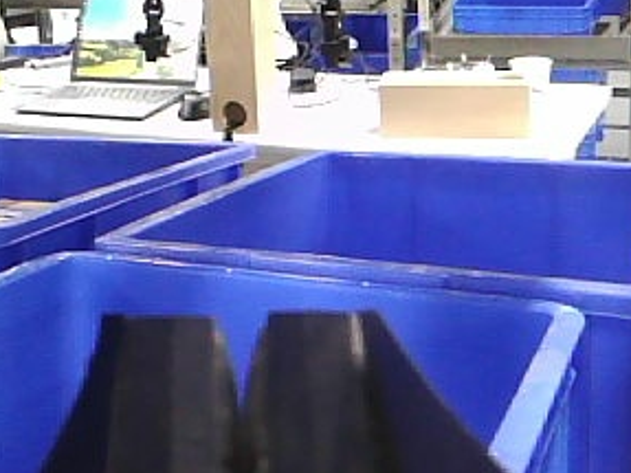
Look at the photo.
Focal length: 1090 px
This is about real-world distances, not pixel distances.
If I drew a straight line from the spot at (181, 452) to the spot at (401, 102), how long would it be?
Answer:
Around 161.9 centimetres.
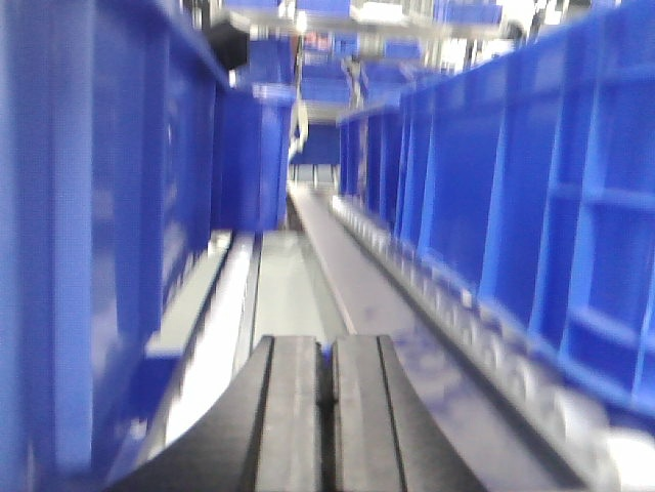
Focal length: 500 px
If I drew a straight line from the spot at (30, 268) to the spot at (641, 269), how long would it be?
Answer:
Around 23.2 centimetres.
